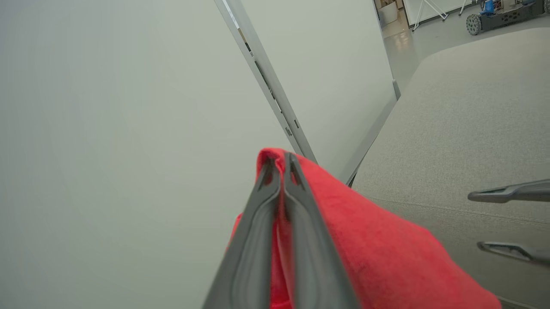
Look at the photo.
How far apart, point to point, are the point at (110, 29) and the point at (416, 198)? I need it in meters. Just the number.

0.775

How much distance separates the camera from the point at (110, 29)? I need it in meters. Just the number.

0.428

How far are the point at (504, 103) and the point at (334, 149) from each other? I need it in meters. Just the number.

0.563

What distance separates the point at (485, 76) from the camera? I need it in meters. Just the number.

0.643

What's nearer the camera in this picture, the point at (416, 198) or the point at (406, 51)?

point at (416, 198)

